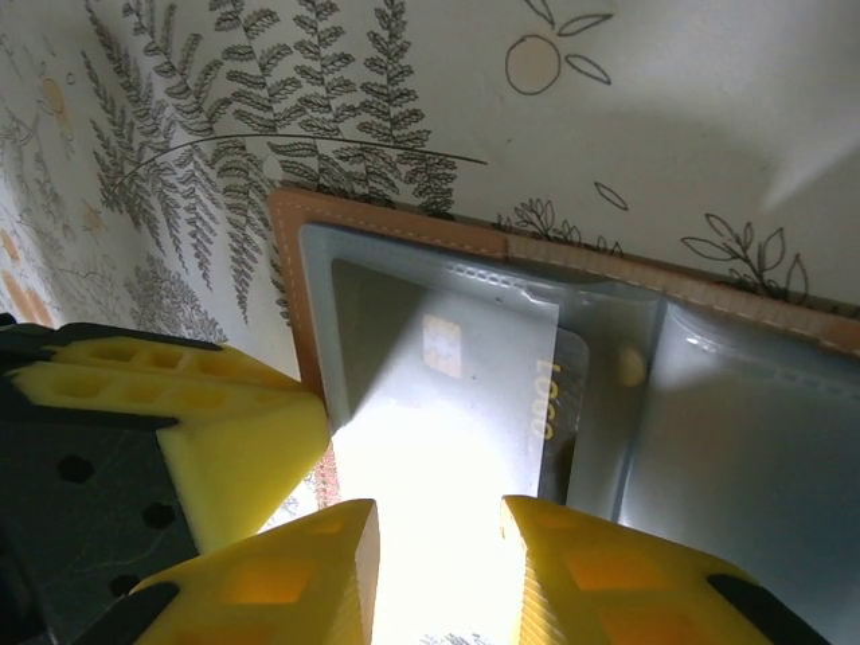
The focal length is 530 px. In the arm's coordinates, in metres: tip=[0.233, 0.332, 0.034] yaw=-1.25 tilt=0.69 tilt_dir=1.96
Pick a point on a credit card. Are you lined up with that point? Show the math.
Credit card: pixel (457, 390)
Spot straight below the gripper: (499, 463)
Gap right in the picture ≈ -0.010 m
Gap up in the picture ≈ 0.013 m
Picture right, in the arm's axes = (cos(yaw), sin(yaw)) = (cos(-1.25), sin(-1.25)) = (0.315, -0.949)
Picture up, in the arm's axes = (-sin(yaw), cos(yaw)) = (0.949, 0.315)
Move = gap right × picture right + gap up × picture up = -0.010 × (0.315, -0.949) + 0.013 × (0.949, 0.315) = (0.009, 0.014) m
New position = tip + move = (0.233, 0.332) + (0.009, 0.014) = (0.242, 0.346) m
Distance to move = √(0.009² + 0.014²) = 0.017 m
Lined up (within 0.02 m)? 0.017 < 0.02, so yes
